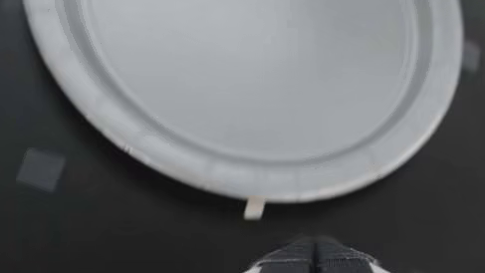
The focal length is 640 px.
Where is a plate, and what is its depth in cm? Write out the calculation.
Position in the image: (253, 77)
Edge pixels: (73, 103), (449, 103)
Size in pixels = 449 - 73 = 376 px
Physical size ≈ 21.6 cm
Depth = focal length * physical size / size in pixels = 640 * 21.6 / 376 = 36.8 cm
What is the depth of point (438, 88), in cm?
39.5
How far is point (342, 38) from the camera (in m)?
0.397
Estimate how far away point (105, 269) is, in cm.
31.5
